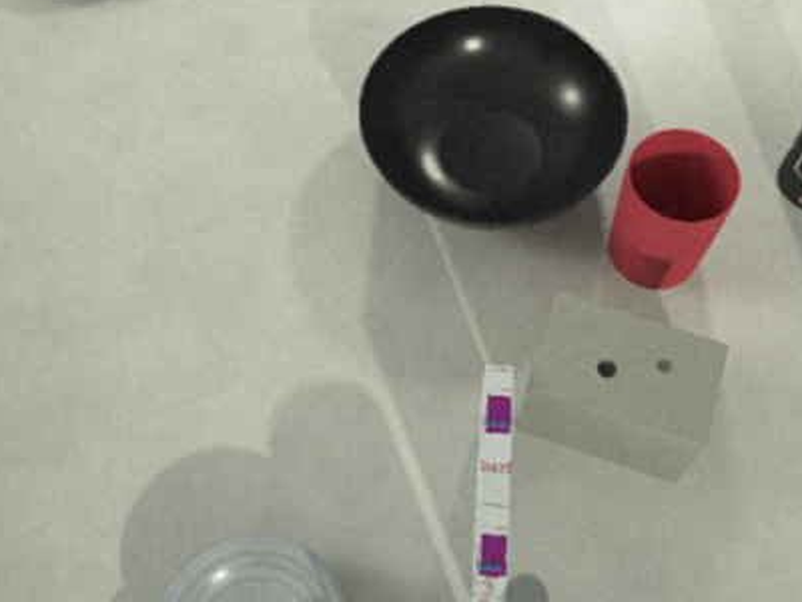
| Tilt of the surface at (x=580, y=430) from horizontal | 90° |
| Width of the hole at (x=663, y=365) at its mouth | 0.009 m |
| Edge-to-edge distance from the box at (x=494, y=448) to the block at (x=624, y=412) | 0.008 m |
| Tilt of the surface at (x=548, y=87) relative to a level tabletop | 40° |
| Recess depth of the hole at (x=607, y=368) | 0.020 m |
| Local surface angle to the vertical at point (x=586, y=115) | 43° |
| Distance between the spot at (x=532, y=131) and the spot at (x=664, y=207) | 0.115 m |
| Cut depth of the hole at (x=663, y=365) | 0.004 m |
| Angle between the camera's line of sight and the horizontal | 65° |
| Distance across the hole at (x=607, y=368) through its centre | 0.012 m |
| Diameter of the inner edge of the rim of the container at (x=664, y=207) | 0.068 m |
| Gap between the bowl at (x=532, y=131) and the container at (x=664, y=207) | 0.012 m |
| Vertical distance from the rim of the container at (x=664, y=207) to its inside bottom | 0.093 m |
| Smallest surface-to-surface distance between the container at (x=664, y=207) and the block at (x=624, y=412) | 0.058 m |
